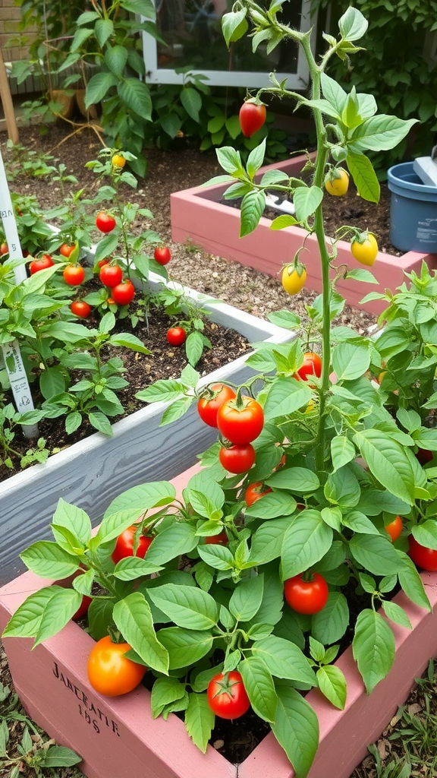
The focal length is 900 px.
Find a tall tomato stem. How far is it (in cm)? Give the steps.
Position in the image: (322, 251)
Edges: (304, 36), (322, 468)
Size in pixels = √((322 − 304)² + (468 − 36)²) = 432 px
Physical size ≈ 60.0 cm
Depth = focal length × physical size ÷ size in pixels = 900 × 60.0 ÷ 432 = 125.0 cm
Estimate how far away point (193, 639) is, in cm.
129.5
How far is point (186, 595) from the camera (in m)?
1.307
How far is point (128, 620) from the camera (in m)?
1.267
